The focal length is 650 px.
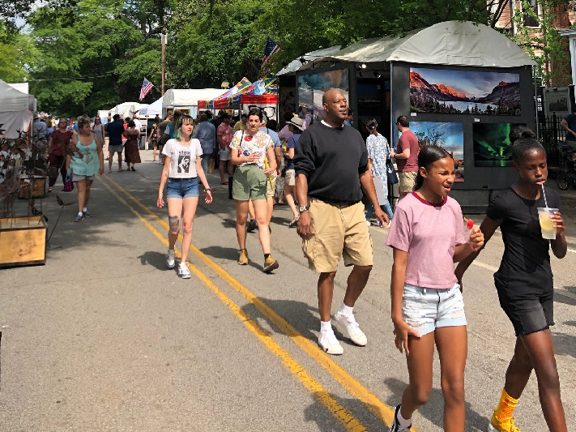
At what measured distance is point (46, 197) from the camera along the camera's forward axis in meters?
16.0

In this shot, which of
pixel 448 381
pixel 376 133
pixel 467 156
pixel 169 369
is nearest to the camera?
pixel 448 381

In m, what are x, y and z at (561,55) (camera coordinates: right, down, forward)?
(11.97, -7.03, 28.71)

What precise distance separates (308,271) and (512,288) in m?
4.62

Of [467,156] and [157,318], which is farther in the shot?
[467,156]

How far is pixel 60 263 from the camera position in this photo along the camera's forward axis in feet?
28.8

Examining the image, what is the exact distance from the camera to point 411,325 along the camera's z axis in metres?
3.36

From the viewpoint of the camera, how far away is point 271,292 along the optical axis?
7.06 m

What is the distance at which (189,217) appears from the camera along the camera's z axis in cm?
777

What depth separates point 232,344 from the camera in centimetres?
545

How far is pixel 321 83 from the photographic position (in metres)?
14.3

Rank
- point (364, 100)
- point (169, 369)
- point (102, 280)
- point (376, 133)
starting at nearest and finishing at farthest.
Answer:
point (169, 369) < point (102, 280) < point (376, 133) < point (364, 100)

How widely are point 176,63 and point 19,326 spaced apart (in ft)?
152

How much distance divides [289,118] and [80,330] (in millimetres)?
12609

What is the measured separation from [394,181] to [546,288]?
8.48 m

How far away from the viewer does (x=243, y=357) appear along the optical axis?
514cm

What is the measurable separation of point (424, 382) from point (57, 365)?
9.96 feet

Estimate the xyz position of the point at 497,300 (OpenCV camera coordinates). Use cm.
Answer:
(220, 89, 686)

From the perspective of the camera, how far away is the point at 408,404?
347cm

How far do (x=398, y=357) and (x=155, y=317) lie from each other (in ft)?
7.92

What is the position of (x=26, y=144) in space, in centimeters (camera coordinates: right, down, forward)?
(-415, -113, 1023)

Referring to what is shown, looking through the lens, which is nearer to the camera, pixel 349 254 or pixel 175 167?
pixel 349 254

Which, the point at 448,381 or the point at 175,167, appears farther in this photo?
the point at 175,167
